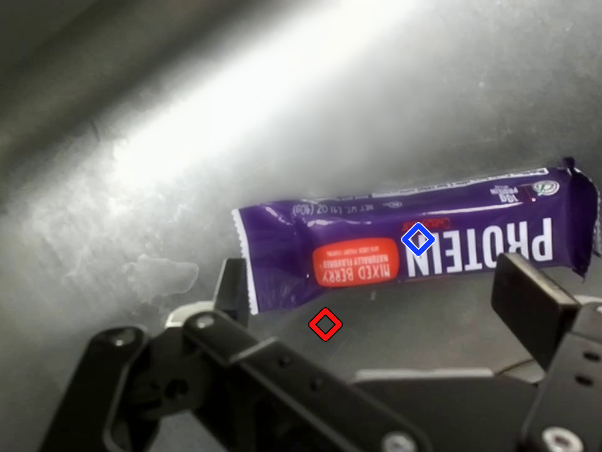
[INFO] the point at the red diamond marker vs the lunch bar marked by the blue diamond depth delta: 3.1 centimetres.
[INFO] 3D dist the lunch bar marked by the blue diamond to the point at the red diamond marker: 6.3 centimetres.
